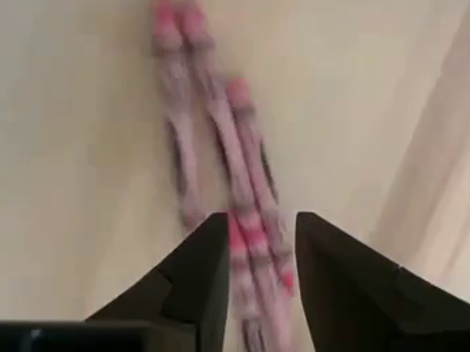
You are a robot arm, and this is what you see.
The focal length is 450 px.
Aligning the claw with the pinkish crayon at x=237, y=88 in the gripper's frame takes 0.6 cm to the left and 2.2 cm up.
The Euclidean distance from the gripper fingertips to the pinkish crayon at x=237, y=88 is 6.3 cm.
